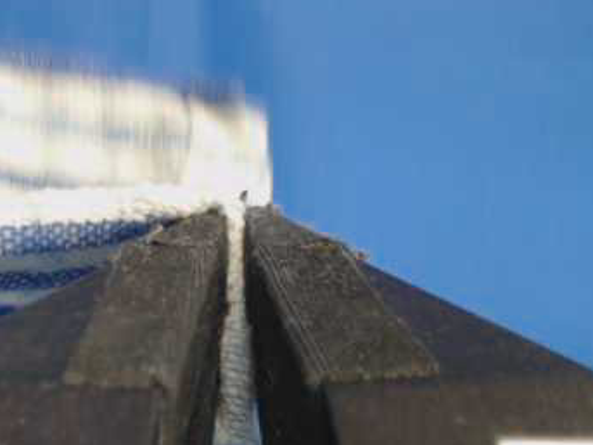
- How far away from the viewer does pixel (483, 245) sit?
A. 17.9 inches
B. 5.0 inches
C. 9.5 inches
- C
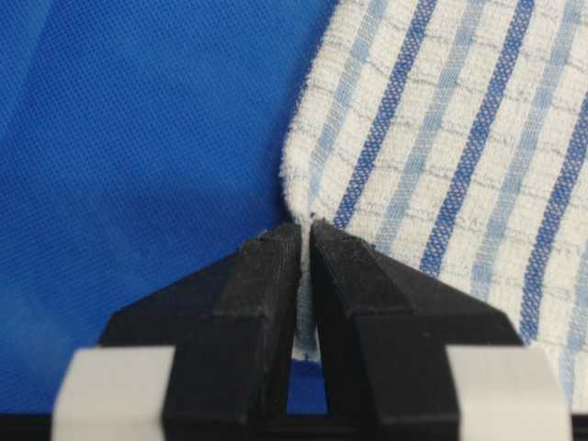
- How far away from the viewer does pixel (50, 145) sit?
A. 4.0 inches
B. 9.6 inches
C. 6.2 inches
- C
